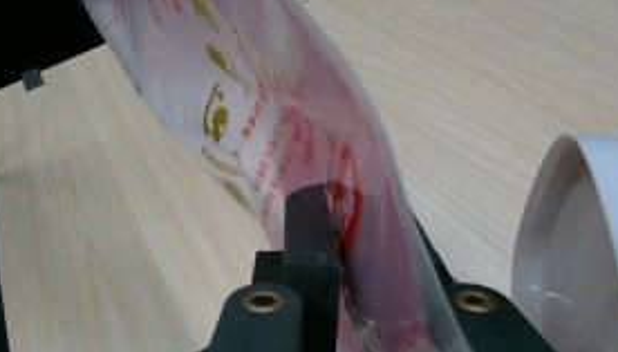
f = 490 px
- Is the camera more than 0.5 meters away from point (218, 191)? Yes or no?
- No
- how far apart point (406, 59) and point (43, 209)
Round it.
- As the crow flies, point (406, 59) to point (43, 209) is 0.34 meters.
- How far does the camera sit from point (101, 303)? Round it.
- The depth of point (101, 303) is 0.32 meters.
